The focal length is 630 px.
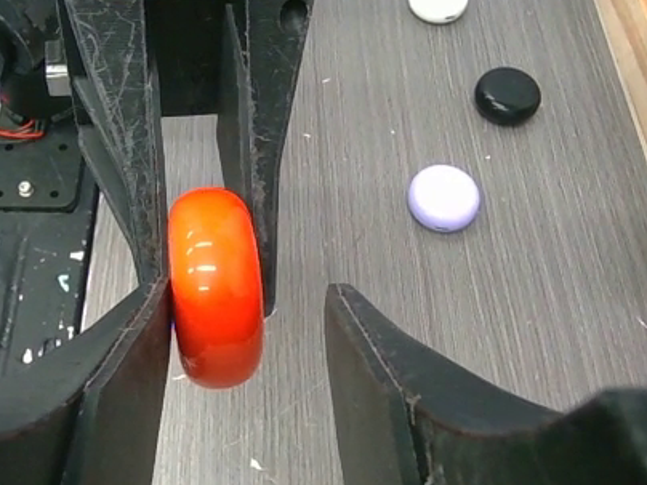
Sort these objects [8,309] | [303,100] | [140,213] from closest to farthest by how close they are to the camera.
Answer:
[140,213] → [8,309] → [303,100]

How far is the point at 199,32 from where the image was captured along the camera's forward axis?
0.181 metres

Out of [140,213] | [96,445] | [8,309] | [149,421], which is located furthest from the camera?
[8,309]

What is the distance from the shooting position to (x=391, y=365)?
0.094 metres

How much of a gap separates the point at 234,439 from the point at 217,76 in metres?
0.248

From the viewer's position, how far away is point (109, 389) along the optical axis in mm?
85

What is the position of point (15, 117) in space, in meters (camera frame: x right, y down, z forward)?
(-0.227, -0.092, 0.439)

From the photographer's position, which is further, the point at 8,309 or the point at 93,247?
the point at 93,247

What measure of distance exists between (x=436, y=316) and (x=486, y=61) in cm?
22.7

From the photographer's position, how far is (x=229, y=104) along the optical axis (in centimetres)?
17.6

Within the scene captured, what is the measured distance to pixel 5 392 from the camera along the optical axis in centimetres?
7.8

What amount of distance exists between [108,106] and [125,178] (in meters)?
0.018

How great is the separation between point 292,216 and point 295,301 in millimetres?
63

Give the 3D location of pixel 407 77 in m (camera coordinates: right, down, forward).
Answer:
(0.066, -0.132, 0.507)

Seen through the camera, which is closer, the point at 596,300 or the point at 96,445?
the point at 96,445

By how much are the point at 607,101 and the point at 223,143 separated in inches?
16.34

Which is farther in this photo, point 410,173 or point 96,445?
point 410,173

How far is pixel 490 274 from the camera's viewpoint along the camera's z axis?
1.440ft

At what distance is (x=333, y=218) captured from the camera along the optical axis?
1.465ft

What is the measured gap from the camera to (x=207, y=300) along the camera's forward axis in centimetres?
13.3

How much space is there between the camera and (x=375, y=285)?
1.403 ft

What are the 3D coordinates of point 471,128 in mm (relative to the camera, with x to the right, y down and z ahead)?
(112, -87, 490)

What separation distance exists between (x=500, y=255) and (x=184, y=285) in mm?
346
